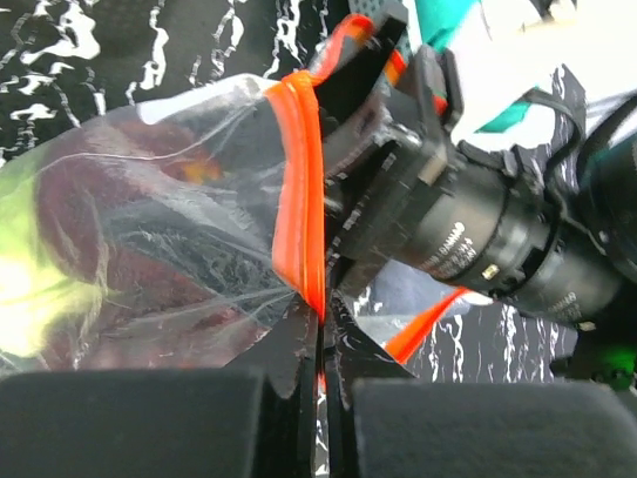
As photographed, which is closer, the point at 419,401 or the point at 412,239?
the point at 419,401

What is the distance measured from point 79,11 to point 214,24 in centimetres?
10.5

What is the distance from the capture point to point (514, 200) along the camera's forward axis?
0.168m

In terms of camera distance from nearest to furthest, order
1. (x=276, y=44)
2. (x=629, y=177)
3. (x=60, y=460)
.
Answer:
1. (x=60, y=460)
2. (x=629, y=177)
3. (x=276, y=44)

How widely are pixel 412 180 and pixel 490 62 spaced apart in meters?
0.046

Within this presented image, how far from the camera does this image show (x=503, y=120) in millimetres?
453

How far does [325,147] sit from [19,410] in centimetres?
12.0

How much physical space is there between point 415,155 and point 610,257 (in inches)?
3.66

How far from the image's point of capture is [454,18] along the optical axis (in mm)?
386

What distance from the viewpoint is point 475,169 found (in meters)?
0.168

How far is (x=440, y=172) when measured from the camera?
127mm

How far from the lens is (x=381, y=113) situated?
120mm

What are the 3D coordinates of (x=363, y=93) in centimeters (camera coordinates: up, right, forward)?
(6.1, 1.9, 19.2)

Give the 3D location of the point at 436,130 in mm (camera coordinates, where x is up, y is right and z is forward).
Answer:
(30, 32, 124)

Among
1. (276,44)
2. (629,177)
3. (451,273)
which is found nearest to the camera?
(629,177)

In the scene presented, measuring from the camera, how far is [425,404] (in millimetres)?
40

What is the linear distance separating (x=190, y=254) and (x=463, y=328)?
0.469m

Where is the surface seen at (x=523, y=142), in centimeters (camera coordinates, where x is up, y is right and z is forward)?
(10.7, 22.8, 49.9)

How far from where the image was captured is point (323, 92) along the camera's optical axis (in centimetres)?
19.0

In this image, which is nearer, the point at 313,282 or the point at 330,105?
the point at 313,282

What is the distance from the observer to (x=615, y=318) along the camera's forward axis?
185 mm

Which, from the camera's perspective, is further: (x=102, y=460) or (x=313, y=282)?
(x=313, y=282)

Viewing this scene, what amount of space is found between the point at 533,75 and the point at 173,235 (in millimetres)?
144
